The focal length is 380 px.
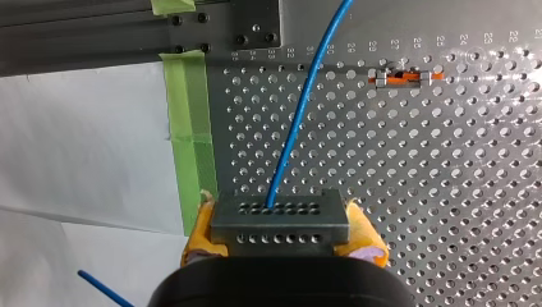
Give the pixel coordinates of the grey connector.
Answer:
(279, 218)

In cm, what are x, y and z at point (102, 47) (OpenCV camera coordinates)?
(-19.6, -13.4, 44.7)

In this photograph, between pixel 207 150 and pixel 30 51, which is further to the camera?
pixel 30 51

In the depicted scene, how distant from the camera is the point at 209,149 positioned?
43.8cm

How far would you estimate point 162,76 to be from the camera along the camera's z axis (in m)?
0.432

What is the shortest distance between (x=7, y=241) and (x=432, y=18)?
62.8 centimetres

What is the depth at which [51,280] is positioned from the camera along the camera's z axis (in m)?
0.566

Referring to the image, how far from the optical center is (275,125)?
1.354 ft

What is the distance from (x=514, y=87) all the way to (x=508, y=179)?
87 millimetres

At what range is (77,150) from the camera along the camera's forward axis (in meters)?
0.490

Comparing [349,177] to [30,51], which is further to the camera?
[30,51]

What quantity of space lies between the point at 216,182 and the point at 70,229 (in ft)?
0.766

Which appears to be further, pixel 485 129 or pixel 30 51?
pixel 30 51

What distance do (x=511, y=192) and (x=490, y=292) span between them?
0.110 meters

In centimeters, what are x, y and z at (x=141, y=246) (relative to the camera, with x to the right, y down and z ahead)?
(-17.0, 10.6, 50.0)

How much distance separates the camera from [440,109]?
0.369 metres

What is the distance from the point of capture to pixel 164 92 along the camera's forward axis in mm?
437

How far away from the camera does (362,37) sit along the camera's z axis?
1.214 ft
